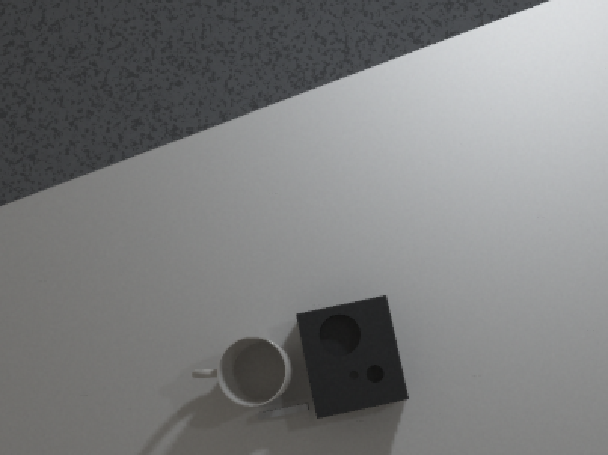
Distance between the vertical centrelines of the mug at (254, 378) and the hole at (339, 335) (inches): 4.2
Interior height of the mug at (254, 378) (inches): 3.2
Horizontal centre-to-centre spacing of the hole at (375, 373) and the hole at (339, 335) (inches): 2.4
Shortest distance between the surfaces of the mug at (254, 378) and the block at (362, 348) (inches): 0.8
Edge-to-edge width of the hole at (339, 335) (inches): 1.9
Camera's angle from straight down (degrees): 12
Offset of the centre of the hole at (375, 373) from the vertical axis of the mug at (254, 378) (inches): 5.5
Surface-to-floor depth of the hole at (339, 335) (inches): 0.7
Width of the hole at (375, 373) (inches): 0.8
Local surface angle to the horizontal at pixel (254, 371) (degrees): 0
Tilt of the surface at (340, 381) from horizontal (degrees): 0
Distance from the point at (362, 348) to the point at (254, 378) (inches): 5.8
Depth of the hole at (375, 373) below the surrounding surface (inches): 0.6
